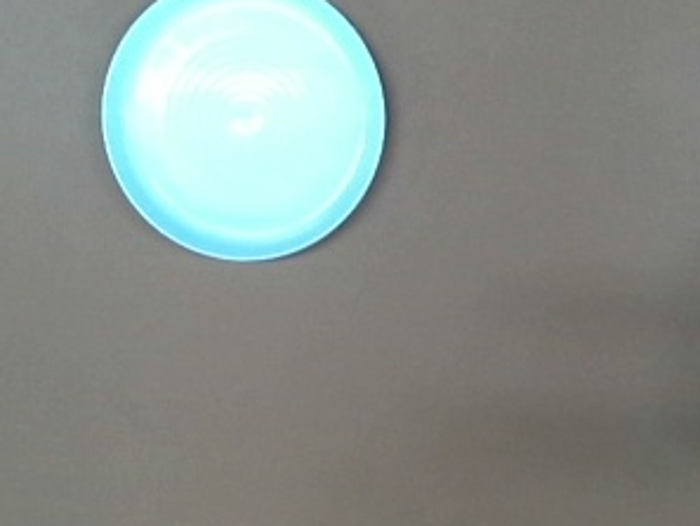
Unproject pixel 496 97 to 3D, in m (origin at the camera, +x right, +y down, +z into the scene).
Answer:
(0.098, -0.110, 0.610)

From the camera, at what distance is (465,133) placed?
0.614m

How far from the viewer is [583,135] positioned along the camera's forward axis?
0.609m

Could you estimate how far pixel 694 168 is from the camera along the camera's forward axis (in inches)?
23.93

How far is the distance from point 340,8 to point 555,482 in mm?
358

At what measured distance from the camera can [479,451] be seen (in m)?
0.637

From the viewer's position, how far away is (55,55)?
0.622m

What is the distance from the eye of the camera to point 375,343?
0.632 metres

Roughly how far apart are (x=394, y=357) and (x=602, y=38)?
0.837ft

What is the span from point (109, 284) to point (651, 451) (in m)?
0.396

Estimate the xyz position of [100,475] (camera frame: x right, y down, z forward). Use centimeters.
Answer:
(-17.6, 15.1, 65.2)

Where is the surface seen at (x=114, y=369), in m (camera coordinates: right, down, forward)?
(-0.163, 0.074, 0.643)

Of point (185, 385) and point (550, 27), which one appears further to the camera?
point (185, 385)

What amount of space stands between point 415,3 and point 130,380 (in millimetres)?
322

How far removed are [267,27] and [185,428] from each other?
279 mm

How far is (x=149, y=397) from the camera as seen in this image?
2.113 ft

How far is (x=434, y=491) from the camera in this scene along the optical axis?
2.104 feet

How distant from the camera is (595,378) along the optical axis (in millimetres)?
627

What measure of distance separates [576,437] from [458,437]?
83mm
